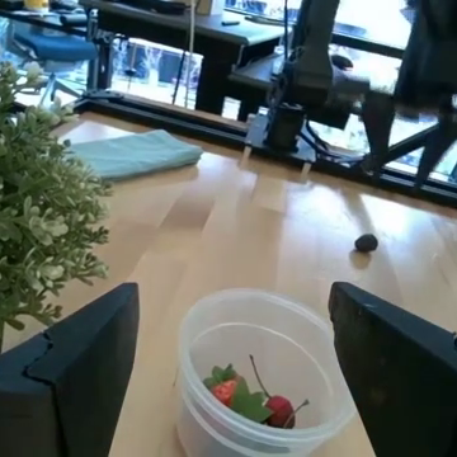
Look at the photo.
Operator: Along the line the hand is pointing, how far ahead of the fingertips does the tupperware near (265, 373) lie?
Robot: 148 millimeters.
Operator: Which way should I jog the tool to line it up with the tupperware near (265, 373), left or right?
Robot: Right.
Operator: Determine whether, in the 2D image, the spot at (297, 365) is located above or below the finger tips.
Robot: Below.
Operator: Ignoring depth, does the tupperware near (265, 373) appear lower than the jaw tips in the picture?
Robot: Yes.
